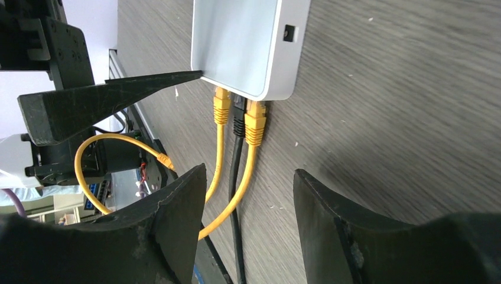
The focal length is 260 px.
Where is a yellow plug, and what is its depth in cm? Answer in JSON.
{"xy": [256, 109], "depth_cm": 17.0}
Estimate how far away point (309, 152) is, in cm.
15.5
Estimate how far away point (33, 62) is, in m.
0.14
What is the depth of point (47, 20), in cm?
14.0
